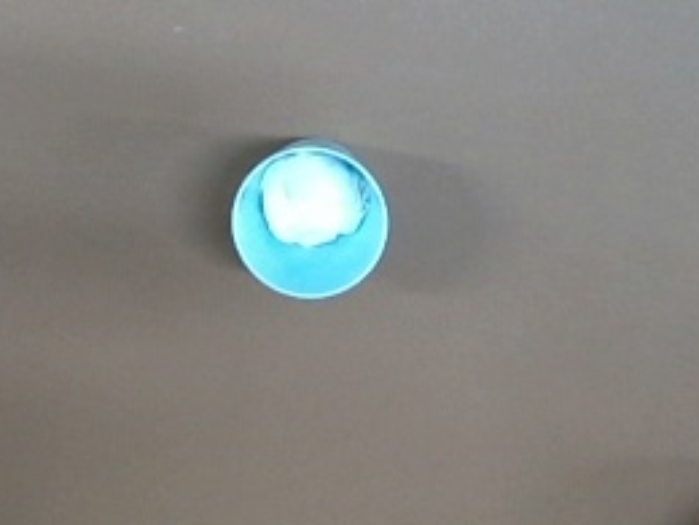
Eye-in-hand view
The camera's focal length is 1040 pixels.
the spot at pixel [272, 442] camera range: 24.7 inches
the spot at pixel [522, 154] observed depth: 22.6 inches
depth at the spot at pixel [202, 456]: 24.8 inches
dist the spot at pixel [1, 87] to the spot at pixel [202, 456]: 9.7 inches
the spot at pixel [662, 4] camera range: 21.7 inches
the spot at pixel [262, 512] depth: 25.3 inches
measured depth of the spot at pixel [1, 87]: 22.3 inches
the spot at pixel [186, 391] distance to camera: 24.4 inches
